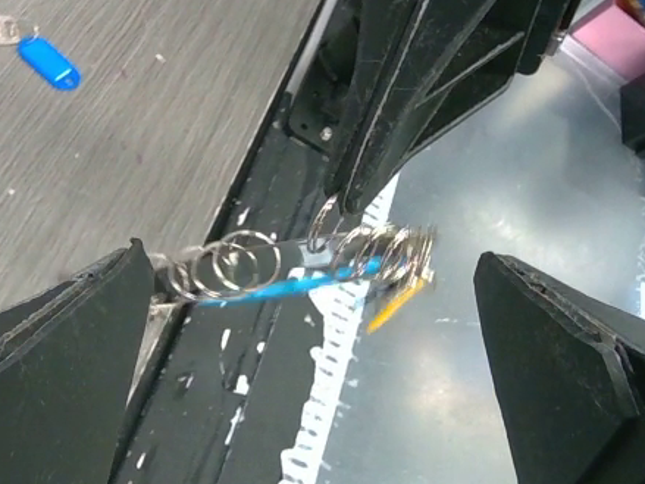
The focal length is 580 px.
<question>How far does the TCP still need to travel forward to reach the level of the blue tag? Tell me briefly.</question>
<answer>Roughly 26.3 centimeters.</answer>
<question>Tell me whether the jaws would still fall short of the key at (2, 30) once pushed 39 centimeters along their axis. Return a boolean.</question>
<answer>False</answer>
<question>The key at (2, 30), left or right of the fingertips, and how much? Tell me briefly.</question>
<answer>That's 22.8 centimeters to the left.</answer>
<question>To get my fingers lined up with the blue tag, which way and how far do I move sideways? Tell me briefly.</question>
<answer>Looks like 20.5 centimeters to the left.</answer>
